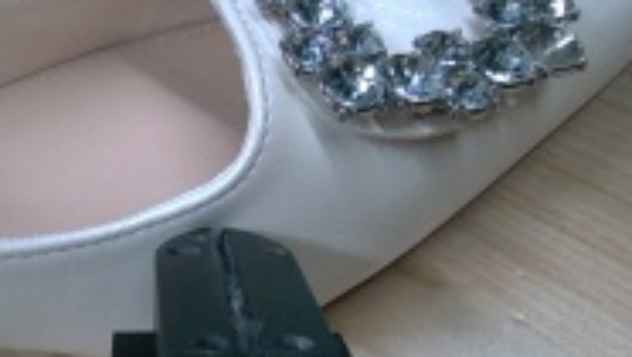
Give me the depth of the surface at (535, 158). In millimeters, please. 144
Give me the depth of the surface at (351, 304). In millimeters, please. 132
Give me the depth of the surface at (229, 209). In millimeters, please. 94
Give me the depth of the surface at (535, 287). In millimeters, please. 130
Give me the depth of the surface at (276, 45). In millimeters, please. 96
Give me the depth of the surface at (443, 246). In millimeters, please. 136
